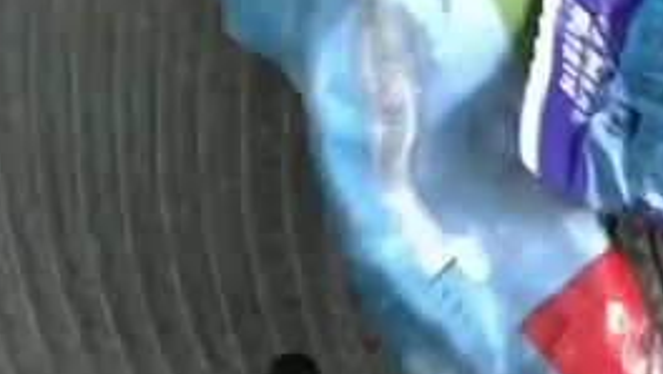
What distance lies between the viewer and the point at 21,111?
0.368 feet

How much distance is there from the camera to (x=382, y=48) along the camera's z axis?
84mm

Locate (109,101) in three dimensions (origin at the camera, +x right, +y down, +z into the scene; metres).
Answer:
(-0.028, -0.011, 0.111)

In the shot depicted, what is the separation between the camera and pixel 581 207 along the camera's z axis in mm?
86

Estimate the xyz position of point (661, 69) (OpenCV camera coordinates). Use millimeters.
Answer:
(37, -13, 90)

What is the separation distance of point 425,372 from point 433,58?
0.107 ft

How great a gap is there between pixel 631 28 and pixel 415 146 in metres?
0.029

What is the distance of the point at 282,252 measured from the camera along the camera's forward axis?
0.112 metres

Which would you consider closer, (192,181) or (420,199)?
(420,199)

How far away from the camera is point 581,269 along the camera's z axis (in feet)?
0.271

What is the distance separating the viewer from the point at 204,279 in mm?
114

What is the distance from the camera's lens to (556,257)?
0.083 m

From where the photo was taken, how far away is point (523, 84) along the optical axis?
3.40 inches

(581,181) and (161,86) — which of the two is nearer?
(581,181)

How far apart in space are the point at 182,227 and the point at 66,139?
18 mm

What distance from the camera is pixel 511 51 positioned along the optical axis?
0.279ft

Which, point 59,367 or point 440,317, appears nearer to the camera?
point 440,317

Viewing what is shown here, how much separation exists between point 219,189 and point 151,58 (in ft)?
0.060

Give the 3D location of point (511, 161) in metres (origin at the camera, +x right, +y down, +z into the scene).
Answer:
(0.019, -0.003, 0.086)

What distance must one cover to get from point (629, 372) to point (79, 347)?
0.075 metres

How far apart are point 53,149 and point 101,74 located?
12 mm
